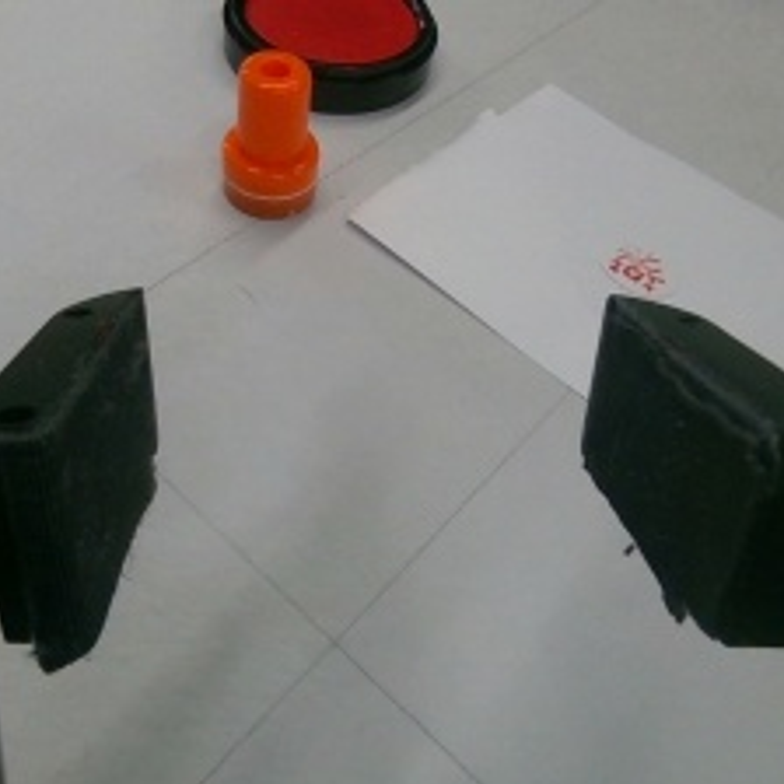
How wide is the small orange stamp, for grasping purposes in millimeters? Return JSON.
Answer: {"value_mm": 23}
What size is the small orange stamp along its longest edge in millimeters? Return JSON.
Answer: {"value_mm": 40}
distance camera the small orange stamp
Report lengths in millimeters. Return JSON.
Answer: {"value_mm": 189}
